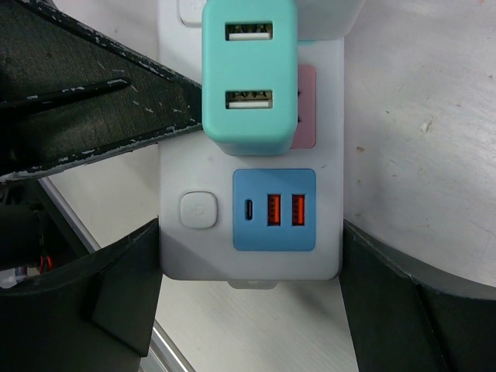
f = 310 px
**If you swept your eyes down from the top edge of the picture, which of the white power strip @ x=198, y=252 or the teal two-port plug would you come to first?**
The teal two-port plug.

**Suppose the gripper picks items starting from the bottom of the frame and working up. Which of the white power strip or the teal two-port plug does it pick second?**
The teal two-port plug.

